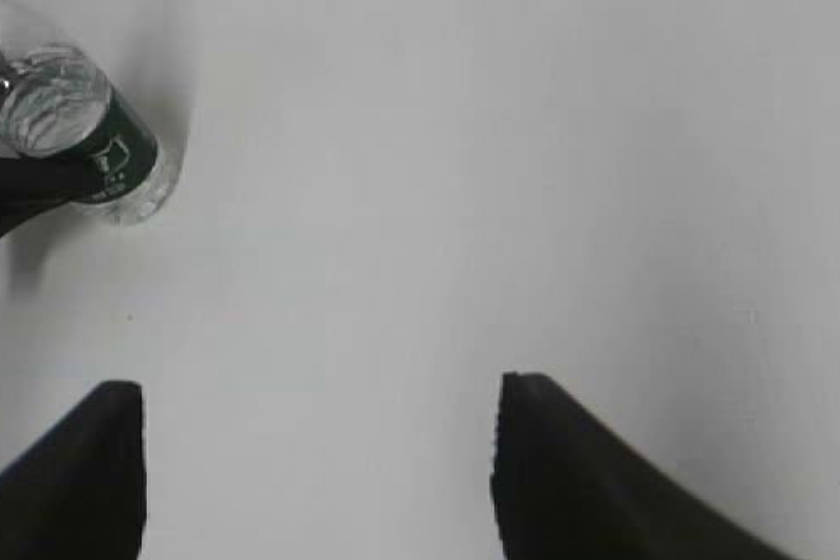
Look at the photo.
Question: Sideways move to line up with the bottle, please. Use cm.
Answer: left 12.9cm

Question: please estimate depth for the bottle
Use cm.
Answer: approximately 37.5cm

